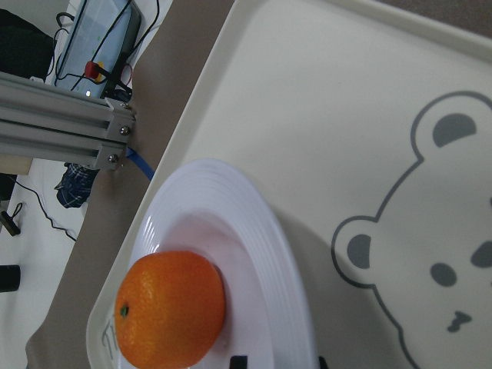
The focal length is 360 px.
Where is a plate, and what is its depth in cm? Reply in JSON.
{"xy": [207, 211], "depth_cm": 20.6}
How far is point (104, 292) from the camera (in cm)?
34.2
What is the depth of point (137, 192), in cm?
34.1
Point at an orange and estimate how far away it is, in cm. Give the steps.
Location: (170, 307)
Endpoints: (114, 310), (224, 310)
Apparent size = 224 - 114 = 110 px
Actual size ~ 6.2 cm
Distance from the camera = focal length * actual size / apparent size = 360 * 6.2 / 110 = 20.3 cm
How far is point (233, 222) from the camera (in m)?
0.179
